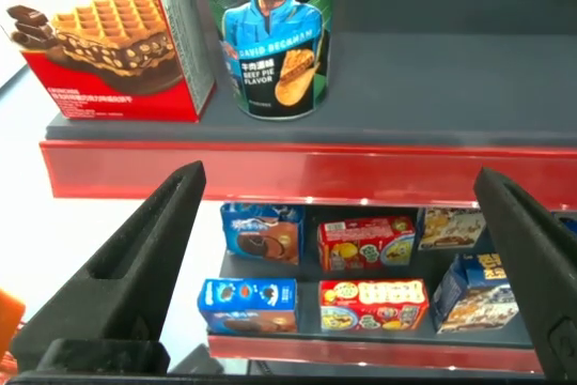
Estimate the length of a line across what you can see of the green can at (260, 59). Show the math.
True size: about 6.1 cm
Edge pixels: (224, 59), (328, 59)
Size in the image = 328 - 224 = 104 px
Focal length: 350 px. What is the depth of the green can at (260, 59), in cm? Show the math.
Distance = focal length * true size / size in the image = 350 * 6.1 / 104 = 20.5 cm
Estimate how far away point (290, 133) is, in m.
0.22
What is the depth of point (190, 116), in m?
0.22
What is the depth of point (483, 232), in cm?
57.6
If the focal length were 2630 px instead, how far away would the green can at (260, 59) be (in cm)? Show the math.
Distance = focal length * true size / size in the image = 2630 * 6.1 / 104 = 154.3 cm
